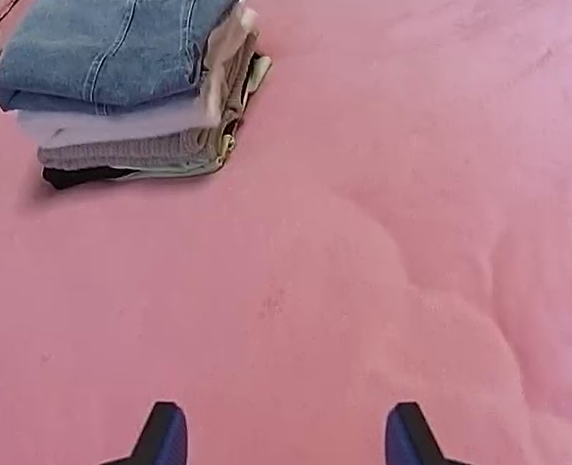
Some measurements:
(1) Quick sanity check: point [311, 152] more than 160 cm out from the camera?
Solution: No.
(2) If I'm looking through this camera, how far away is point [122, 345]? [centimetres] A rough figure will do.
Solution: 51 cm.
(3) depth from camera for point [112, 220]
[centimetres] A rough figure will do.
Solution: 63 cm.
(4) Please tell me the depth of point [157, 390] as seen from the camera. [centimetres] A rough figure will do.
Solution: 47 cm.
